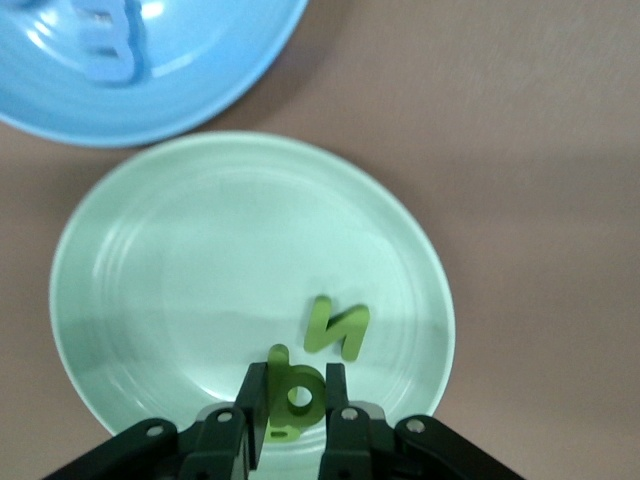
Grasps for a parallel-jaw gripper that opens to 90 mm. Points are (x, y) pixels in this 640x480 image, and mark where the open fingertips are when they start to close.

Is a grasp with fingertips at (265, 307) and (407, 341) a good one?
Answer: No

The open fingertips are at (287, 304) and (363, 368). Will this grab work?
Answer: Yes

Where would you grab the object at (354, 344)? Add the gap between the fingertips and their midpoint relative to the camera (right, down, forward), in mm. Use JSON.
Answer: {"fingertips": [[289, 313], [383, 337]], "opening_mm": 52, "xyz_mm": [8, 45, 206]}

